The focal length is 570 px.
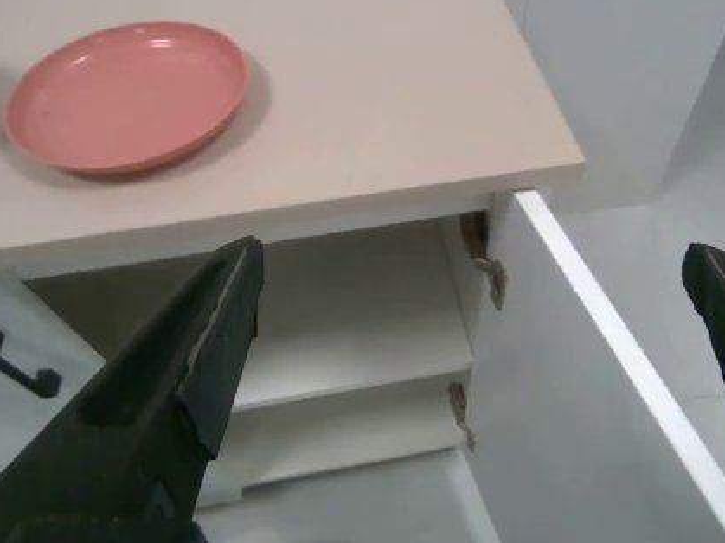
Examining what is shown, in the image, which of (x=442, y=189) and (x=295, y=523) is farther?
(x=295, y=523)

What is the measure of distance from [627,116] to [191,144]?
103.0 centimetres

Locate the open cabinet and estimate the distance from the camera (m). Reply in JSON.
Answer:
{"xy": [352, 336], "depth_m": 0.730}

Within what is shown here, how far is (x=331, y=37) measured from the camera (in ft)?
1.614

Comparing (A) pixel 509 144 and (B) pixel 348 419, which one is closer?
(A) pixel 509 144

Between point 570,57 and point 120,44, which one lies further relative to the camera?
point 570,57

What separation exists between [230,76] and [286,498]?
0.787 metres

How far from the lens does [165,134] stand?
0.424m

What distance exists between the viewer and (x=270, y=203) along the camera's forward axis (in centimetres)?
37.5

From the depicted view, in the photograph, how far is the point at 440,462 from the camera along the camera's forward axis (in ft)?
3.292

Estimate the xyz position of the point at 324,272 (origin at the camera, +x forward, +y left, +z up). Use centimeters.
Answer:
(78.8, 4.9, -0.1)

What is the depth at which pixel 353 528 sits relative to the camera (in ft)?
3.177

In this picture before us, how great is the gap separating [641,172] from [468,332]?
0.827 m

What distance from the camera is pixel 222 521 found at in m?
1.005

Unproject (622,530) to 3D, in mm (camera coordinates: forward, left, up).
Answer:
(379, -185, -185)

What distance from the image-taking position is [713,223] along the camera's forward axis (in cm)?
126.1

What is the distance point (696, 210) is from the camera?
1.288 metres

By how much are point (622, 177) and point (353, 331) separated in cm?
86.9
